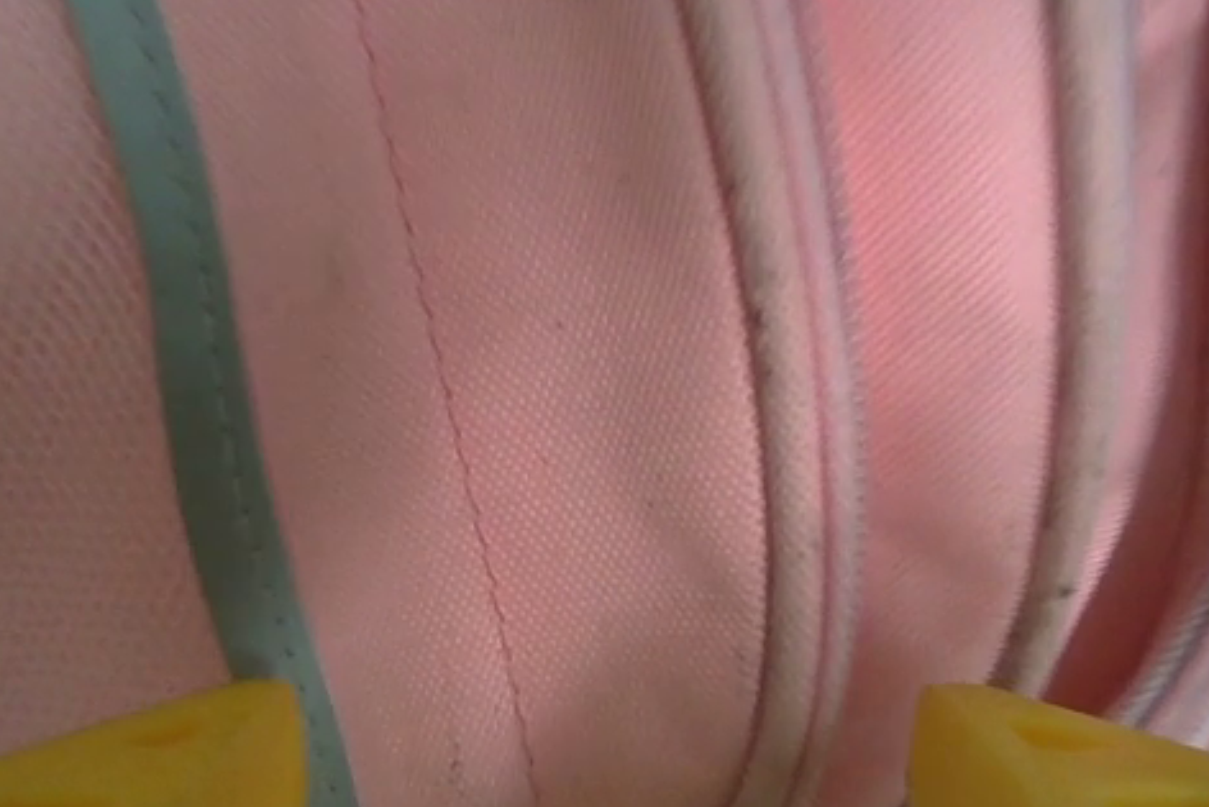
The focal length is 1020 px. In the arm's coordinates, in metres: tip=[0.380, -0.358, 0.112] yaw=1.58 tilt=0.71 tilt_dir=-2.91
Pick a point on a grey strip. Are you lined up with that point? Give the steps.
Grey strip: pixel (162, 254)
Going straight down, the gripper lands at: (626, 717)
Error right in the picture ≈ -0.035 m
Error up in the picture ≈ 0.040 m
Picture right, in the arm's axes = (cos(yaw), sin(yaw)) = (cos(1.58), sin(1.58)) = (-0.009, 1.000)
Picture up, in the arm's axes = (-sin(yaw), cos(yaw)) = (-1.000, -0.009)
Move = error right × picture right + error up × picture up = -0.035 × (-0.009, 1.000) + 0.040 × (-1.000, -0.009) = (-0.040, -0.035) m
Target = tip + move = (0.380, -0.358) + (-0.040, -0.035) = (0.340, -0.393) m
Distance to move = √((-0.040)² + (-0.035)²) = 0.053 m
Lined up (within 0.02 m)? 0.053 ≥ 0.02, so no
